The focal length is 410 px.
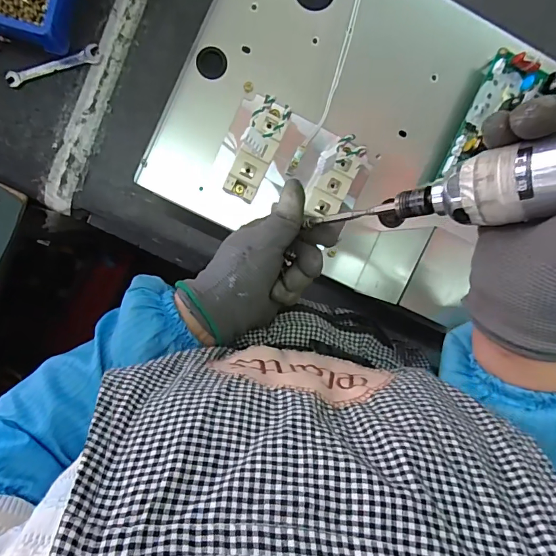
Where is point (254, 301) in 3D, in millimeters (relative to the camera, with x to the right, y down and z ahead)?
(-20, 20, 339)

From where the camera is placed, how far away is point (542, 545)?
0.585 feet

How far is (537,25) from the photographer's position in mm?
529

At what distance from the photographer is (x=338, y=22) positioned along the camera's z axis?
1.421 feet

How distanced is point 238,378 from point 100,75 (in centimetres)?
44.8

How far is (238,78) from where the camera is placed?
1.383ft

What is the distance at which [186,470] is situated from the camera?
0.174m

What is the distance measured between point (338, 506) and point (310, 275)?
205 millimetres

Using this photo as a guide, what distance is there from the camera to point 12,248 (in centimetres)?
51.3

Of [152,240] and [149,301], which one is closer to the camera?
[149,301]

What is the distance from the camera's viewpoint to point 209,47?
41.2cm

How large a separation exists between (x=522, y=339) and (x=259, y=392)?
0.485 feet

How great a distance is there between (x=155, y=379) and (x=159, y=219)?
1.002 ft

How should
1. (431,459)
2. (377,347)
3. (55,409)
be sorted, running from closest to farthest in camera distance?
(431,459), (55,409), (377,347)

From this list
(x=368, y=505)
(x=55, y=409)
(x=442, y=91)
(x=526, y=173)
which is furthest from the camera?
(x=442, y=91)

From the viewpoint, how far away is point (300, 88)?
0.435 m

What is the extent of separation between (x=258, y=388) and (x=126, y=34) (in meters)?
0.486

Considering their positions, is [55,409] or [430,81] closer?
[55,409]

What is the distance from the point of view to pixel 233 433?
0.195m

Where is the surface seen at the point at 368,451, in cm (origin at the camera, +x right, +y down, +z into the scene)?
(4.3, 8.4, 20.0)

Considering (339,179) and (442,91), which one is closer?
(339,179)

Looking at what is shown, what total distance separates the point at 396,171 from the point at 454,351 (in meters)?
0.214

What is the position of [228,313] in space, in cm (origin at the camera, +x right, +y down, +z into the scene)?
(-4.1, 2.9, 32.8)
